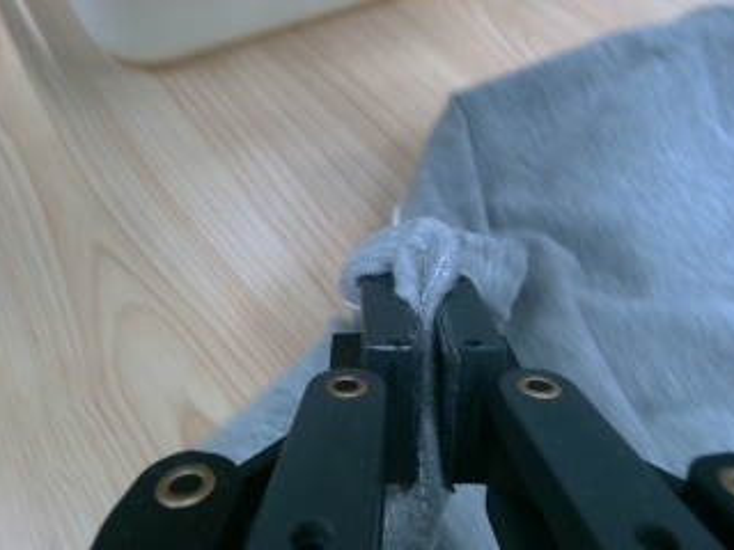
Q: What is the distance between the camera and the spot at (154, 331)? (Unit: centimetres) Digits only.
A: 16.1
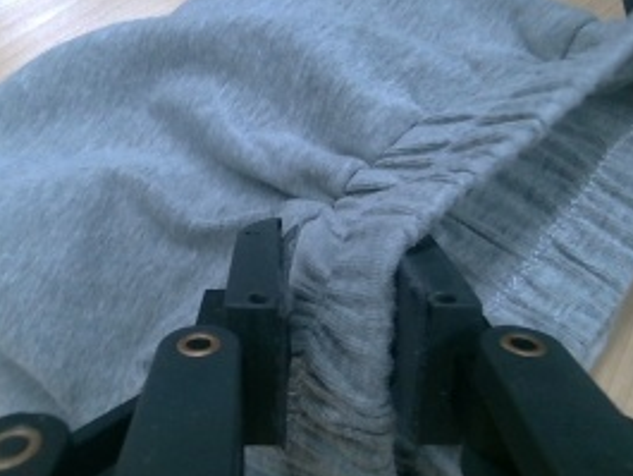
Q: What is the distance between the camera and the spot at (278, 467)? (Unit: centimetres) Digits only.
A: 9.6
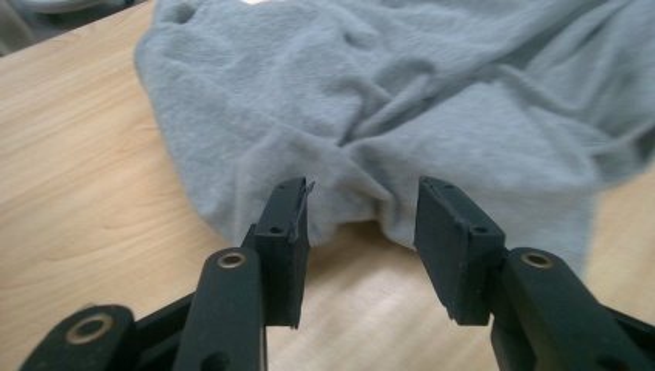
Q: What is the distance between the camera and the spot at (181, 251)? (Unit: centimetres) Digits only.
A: 17.1
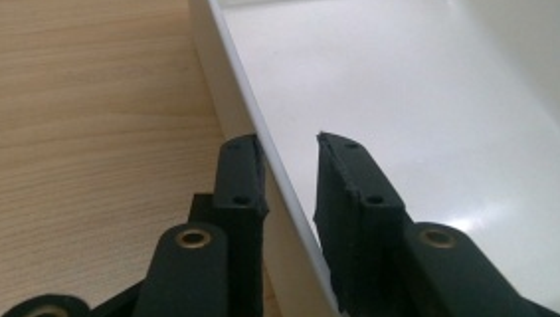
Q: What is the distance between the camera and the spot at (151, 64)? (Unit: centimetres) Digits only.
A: 22.9
